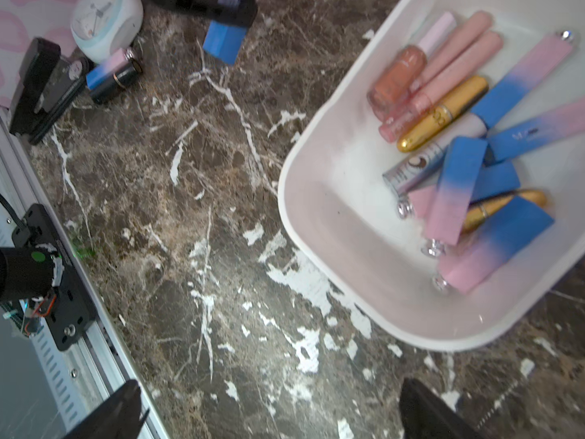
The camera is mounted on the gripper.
Q1. What is the depth value of the spot at column 257, row 388?
A1. 26.2 cm

Q2. Can you tell how far the spot at column 95, row 221 is from the camera?
A2. 34.1 cm

Q3. What distance is the spot at column 407, row 274 from the camera at?
A3. 23.5 cm

